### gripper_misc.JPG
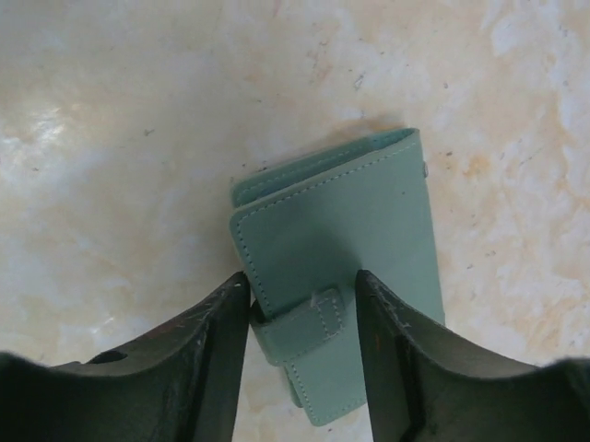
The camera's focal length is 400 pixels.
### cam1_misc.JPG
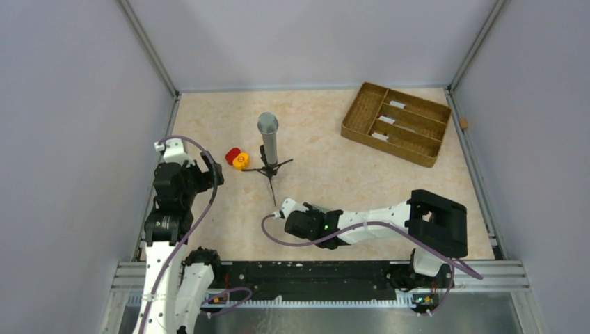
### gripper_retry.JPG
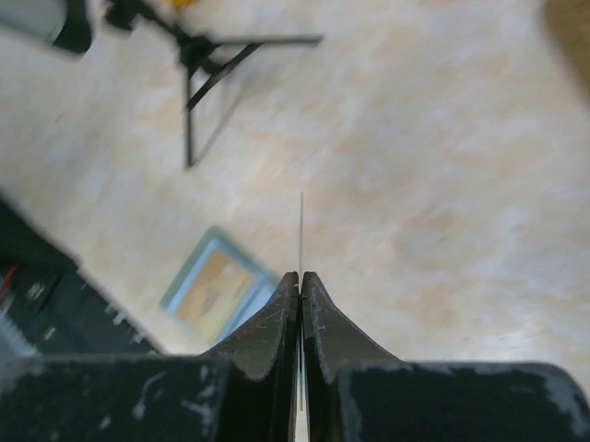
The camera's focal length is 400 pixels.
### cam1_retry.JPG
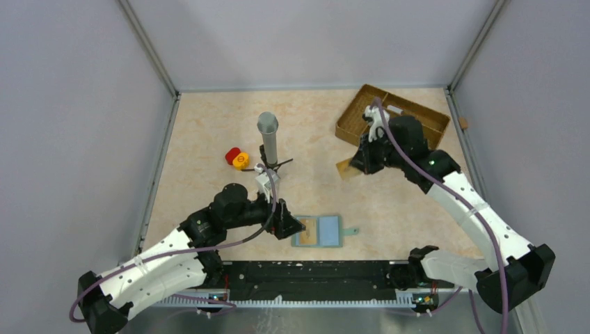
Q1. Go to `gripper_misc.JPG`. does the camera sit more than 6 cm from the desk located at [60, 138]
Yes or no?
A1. Yes

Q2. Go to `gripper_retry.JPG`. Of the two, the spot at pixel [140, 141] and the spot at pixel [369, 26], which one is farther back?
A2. The spot at pixel [140, 141]

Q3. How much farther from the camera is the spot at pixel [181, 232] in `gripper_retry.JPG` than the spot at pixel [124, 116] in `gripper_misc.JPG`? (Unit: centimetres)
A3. 31.4 cm

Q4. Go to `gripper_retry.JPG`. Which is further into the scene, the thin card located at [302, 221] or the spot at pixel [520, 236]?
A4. The thin card located at [302, 221]

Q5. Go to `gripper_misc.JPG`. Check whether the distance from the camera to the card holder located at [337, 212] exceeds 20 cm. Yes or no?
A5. No

